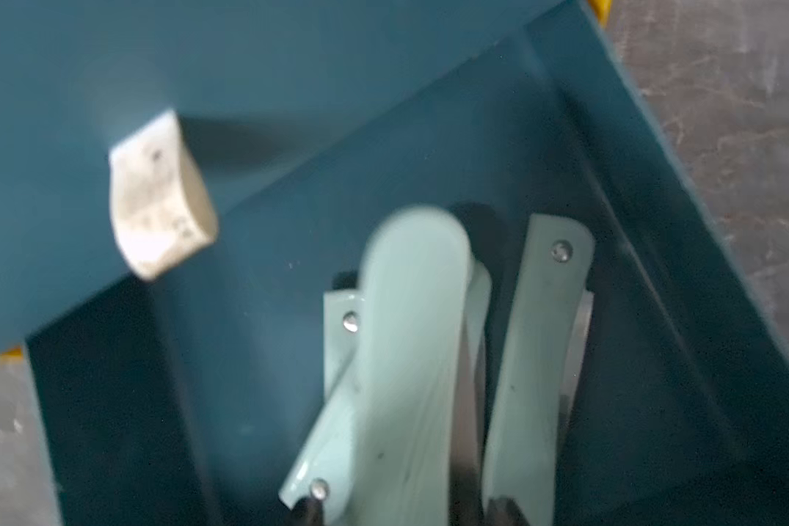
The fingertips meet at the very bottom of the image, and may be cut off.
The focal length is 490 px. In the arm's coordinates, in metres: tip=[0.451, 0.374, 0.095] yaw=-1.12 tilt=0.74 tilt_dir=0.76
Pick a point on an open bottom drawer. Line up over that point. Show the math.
Open bottom drawer: pixel (684, 345)
Where the gripper would land: (470, 456)
Gap right in the picture ≈ 0.067 m
Gap up in the picture ≈ 0.033 m
Picture right, in the arm's axes = (cos(yaw), sin(yaw)) = (cos(-1.12), sin(-1.12)) = (0.436, -0.900)
Picture up, in the arm's axes = (-sin(yaw), cos(yaw)) = (0.900, 0.436)
Move = gap right × picture right + gap up × picture up = 0.067 × (0.436, -0.900) + 0.033 × (0.900, 0.436) = (0.059, -0.046) m
New position = tip + move = (0.451, 0.374) + (0.059, -0.046) = (0.510, 0.328) m
Distance to move = √(0.059² + (-0.046)²) = 0.075 m
Lined up already (within 0.02 m)? 0.075 ≥ 0.02, so no
